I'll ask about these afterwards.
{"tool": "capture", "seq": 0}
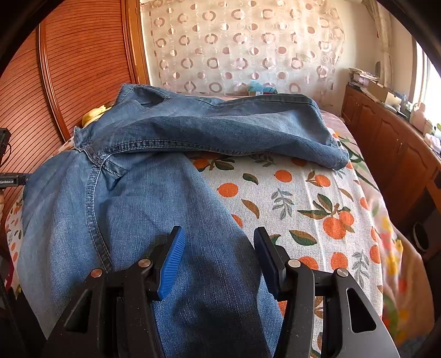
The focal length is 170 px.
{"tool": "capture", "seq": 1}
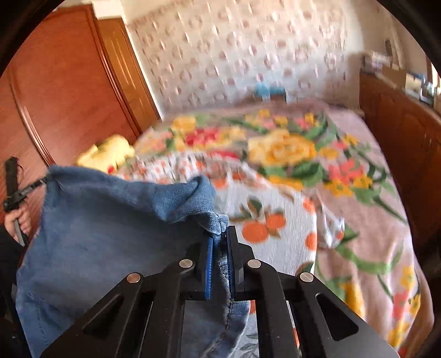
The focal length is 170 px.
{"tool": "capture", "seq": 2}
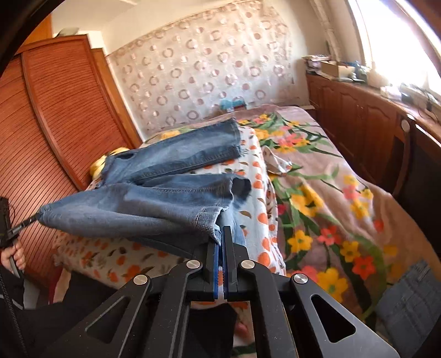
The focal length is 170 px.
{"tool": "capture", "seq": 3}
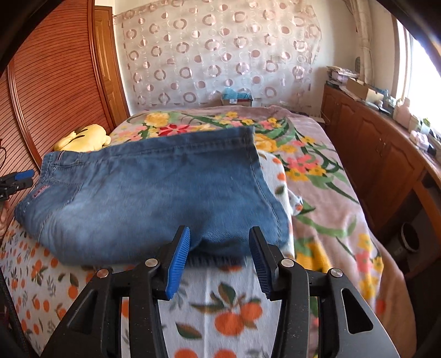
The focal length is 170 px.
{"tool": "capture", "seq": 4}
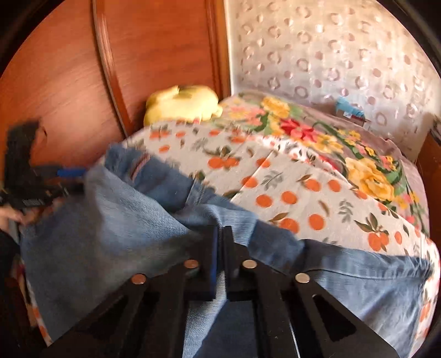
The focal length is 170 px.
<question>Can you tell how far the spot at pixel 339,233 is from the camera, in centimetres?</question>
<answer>15.5 centimetres</answer>
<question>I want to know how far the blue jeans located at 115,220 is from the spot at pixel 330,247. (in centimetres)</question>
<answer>17.9 centimetres</answer>
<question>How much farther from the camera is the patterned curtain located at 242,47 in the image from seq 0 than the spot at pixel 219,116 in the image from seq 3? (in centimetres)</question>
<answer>29.9 centimetres</answer>
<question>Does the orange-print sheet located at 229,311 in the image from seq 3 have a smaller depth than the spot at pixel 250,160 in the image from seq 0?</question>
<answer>Yep</answer>
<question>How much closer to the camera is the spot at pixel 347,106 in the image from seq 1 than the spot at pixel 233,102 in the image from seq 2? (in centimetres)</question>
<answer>67.2 centimetres</answer>
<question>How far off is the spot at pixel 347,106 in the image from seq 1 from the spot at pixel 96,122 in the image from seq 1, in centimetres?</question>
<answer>214.9 centimetres</answer>
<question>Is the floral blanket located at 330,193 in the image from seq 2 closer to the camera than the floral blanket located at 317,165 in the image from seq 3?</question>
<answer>Yep</answer>
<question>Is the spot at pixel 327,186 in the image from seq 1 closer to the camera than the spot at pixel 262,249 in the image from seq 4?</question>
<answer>Nope</answer>
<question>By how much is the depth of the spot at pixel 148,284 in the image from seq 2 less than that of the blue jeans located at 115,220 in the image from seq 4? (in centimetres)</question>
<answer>5.2 centimetres</answer>
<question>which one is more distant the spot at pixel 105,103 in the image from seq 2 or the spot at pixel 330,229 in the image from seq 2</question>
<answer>The spot at pixel 105,103 in the image from seq 2</answer>
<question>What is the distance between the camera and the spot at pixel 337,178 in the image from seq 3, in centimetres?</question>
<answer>58.7 centimetres</answer>
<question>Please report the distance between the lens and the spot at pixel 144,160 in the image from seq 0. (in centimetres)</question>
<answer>19.5 centimetres</answer>
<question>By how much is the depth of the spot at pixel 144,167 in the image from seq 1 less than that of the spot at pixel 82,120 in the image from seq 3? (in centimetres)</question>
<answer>13.2 centimetres</answer>
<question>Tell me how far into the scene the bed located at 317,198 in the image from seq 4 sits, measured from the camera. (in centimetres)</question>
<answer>19.0 centimetres</answer>
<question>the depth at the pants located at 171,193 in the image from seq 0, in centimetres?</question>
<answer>15.9 centimetres</answer>
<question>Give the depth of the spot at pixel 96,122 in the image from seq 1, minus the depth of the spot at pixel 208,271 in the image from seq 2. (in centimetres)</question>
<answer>75.2 centimetres</answer>
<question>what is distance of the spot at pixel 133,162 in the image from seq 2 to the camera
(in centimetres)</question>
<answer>50.2 centimetres</answer>
